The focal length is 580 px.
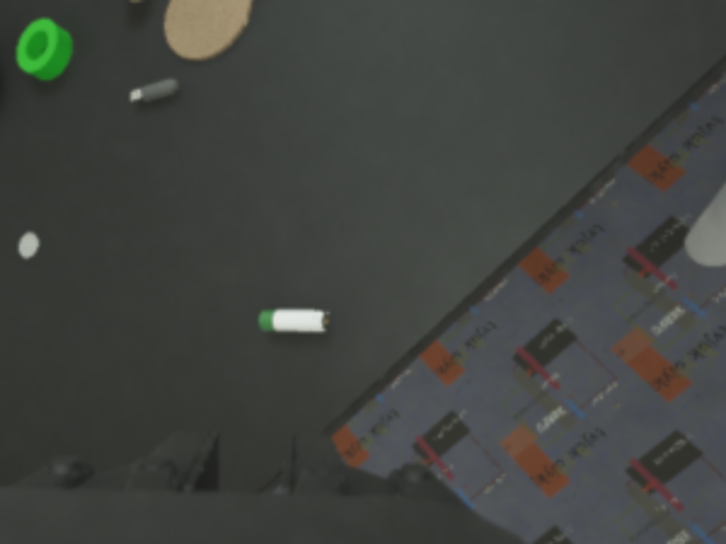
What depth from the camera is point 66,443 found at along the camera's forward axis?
18.76 inches

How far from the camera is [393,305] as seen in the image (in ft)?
1.341

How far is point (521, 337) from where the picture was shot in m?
1.285

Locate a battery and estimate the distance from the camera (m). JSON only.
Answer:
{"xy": [294, 320], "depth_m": 0.414}

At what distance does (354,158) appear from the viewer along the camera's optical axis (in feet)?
1.440

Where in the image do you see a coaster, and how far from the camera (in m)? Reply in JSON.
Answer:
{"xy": [209, 10], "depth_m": 0.505}

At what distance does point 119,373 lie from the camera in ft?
1.547

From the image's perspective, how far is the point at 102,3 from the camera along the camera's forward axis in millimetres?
557

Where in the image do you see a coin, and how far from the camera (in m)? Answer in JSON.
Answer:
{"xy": [27, 245], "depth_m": 0.531}

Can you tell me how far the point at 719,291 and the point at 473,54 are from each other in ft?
3.232

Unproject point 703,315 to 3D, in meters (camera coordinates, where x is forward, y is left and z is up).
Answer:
(1.195, -0.629, -0.087)

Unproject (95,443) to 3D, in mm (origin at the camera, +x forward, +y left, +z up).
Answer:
(467, 231, -148)

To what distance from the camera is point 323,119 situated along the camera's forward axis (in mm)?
453

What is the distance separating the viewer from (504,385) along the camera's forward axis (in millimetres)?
1277
